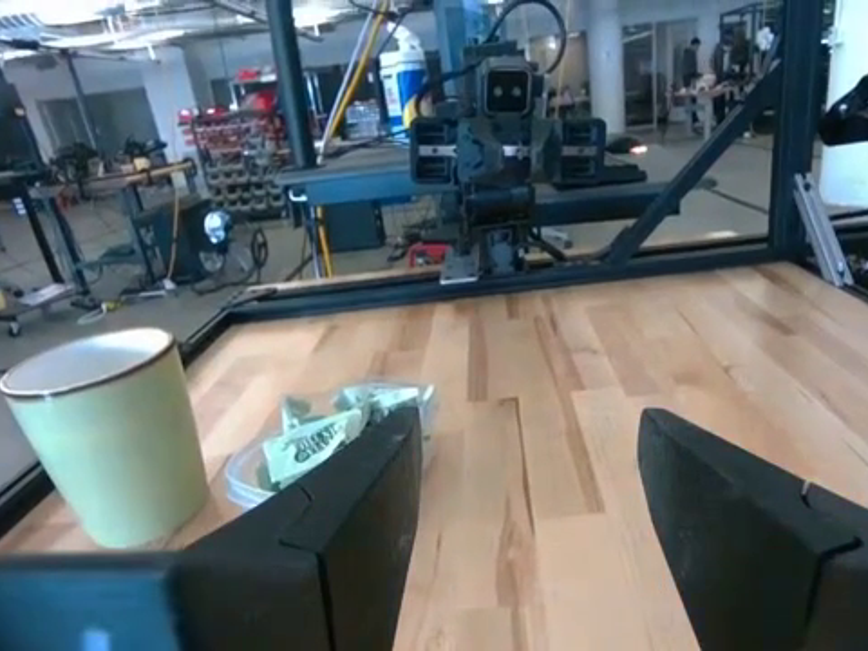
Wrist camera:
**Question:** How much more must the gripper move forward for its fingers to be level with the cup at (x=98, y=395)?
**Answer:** about 5.8 inches

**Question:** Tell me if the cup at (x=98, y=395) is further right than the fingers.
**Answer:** no

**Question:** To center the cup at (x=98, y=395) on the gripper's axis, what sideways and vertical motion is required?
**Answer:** 7.4 inches to the left, then 2.6 inches down

